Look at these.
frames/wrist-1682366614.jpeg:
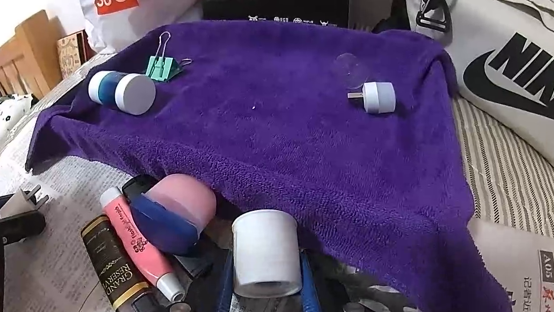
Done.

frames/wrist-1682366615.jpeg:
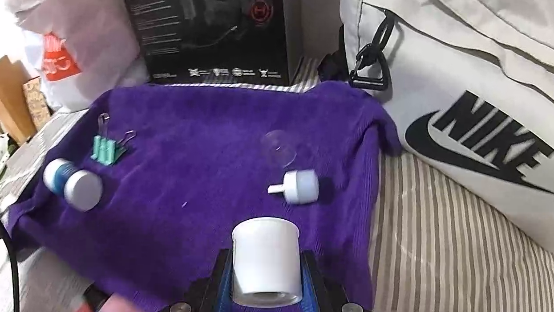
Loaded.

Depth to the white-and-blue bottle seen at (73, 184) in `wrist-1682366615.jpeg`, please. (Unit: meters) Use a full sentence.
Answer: The distance from the camera to the white-and-blue bottle seen at (73, 184) in `wrist-1682366615.jpeg` is 0.202m.
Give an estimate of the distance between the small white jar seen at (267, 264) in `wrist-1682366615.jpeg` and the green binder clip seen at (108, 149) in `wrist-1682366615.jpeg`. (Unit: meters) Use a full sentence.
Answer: In the real scene, the small white jar seen at (267, 264) in `wrist-1682366615.jpeg` and the green binder clip seen at (108, 149) in `wrist-1682366615.jpeg` are separated by 0.238m, point to point.
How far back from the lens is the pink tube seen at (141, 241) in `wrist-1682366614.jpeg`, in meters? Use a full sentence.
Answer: The estimated depth of the pink tube seen at (141, 241) in `wrist-1682366614.jpeg` from the camera is 0.129m.
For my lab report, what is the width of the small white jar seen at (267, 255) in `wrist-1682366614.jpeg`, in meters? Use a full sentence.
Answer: The small white jar seen at (267, 255) in `wrist-1682366614.jpeg` is approximately 0.027m in width.
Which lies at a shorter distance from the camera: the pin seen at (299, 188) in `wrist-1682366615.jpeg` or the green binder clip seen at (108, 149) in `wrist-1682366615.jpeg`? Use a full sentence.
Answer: In the comparison between the pin seen at (299, 188) in `wrist-1682366615.jpeg` and the green binder clip seen at (108, 149) in `wrist-1682366615.jpeg`, the closer to the camera is the pin.
